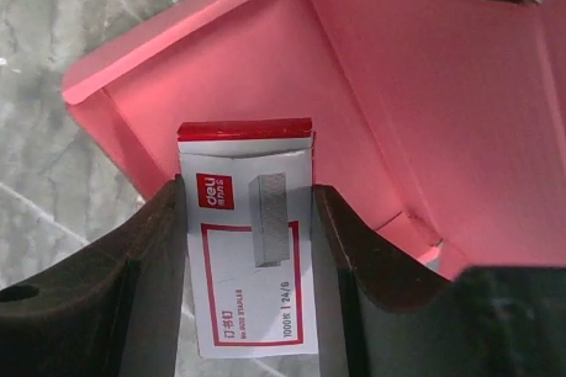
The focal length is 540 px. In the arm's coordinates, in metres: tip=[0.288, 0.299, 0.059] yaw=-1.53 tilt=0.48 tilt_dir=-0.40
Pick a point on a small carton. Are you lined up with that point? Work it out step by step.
Small carton: pixel (244, 159)
Where the gripper would land: (254, 196)
Offset right in the image ≈ -0.003 m
Offset up in the image ≈ 0.017 m
Image right, in the arm's axes = (cos(yaw), sin(yaw)) = (cos(-1.53), sin(-1.53)) = (0.041, -0.999)
Image up, in the arm's axes = (-sin(yaw), cos(yaw)) = (0.999, 0.041)
Move = offset right × image right + offset up × image up = -0.003 × (0.041, -0.999) + 0.017 × (0.999, 0.041) = (0.017, 0.004) m
New position = tip + move = (0.288, 0.299) + (0.017, 0.004) = (0.305, 0.303) m
Length of the move = √(0.017² + 0.004²) = 0.017 m
Lined up (within 0.02 m)? 0.017 < 0.02, so yes
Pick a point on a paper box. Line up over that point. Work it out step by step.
Paper box: pixel (528, 112)
Where the gripper would land: (254, 196)
Offset right in the image ≈ 0.045 m
Offset up in the image ≈ 0.041 m
Image right, in the arm's axes = (cos(yaw), sin(yaw)) = (cos(-1.53), sin(-1.53)) = (0.041, -0.999)
Image up, in the arm's axes = (-sin(yaw), cos(yaw)) = (0.999, 0.041)
Move = offset right × image right + offset up × image up = 0.045 × (0.041, -0.999) + 0.041 × (0.999, 0.041) = (0.043, -0.043) m
New position = tip + move = (0.288, 0.299) + (0.043, -0.043) = (0.331, 0.256) m
Length of the move = √(0.043² + (-0.043)²) = 0.061 m
Already lined up (within 0.02 m)? 0.061 ≥ 0.02, so no
